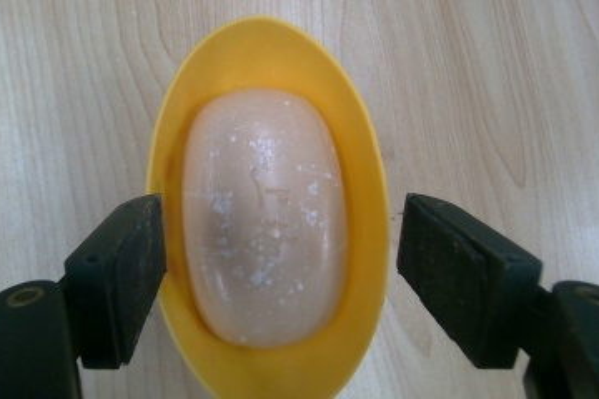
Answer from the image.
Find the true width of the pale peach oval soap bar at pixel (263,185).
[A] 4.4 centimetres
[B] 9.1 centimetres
[A]

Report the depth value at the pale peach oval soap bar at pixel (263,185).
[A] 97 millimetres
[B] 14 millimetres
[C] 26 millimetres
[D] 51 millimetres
[A]

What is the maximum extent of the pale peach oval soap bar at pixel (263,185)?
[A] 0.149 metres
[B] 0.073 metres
[B]

